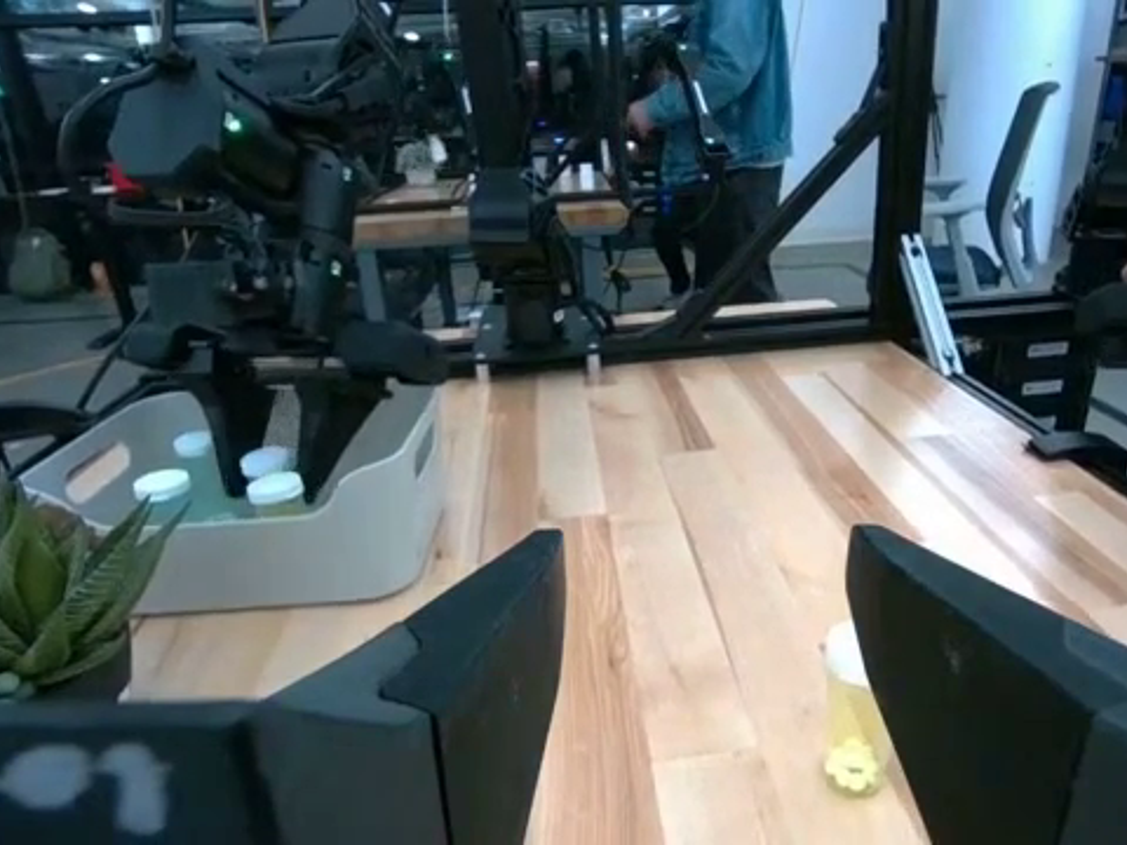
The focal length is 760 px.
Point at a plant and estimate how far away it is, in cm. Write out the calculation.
Location: (19, 620)
Opposite edges: (37, 505), (37, 686)
Size in the image = 686 - 505 = 181 px
Real size: about 6.7 cm
Distance from the camera = focal length * real size / size in the image = 760 * 6.7 / 181 = 28.1 cm
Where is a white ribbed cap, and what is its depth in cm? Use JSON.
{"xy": [266, 461], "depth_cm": 42.3}
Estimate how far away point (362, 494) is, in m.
0.378
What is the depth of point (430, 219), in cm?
182.2
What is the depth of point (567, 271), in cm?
71.7
